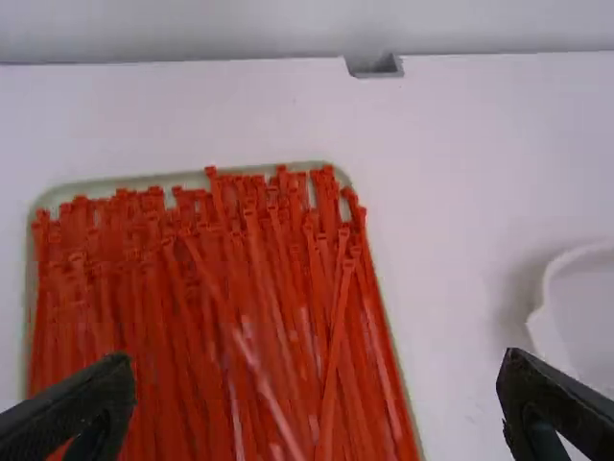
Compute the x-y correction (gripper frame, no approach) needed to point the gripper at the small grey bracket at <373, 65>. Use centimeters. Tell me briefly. Go 6.8 centimeters right and 5.7 centimeters up.
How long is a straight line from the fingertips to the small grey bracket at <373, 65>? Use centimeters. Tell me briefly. Approximately 42.3 centimeters.
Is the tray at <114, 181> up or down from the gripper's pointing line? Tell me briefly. It's down.
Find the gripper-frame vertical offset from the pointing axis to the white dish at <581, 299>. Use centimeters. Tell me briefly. You'd move 14.2 centimeters down.
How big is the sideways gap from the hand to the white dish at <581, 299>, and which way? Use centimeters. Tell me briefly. Best guess: 25.8 centimeters right.
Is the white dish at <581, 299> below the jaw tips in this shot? No.
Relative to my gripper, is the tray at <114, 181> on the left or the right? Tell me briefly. left
